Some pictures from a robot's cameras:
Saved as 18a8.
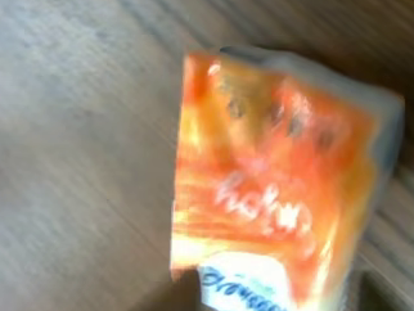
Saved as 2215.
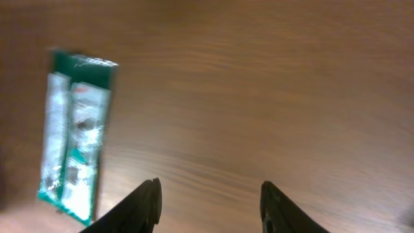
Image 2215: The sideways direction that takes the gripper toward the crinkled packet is left.
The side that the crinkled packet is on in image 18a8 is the right.
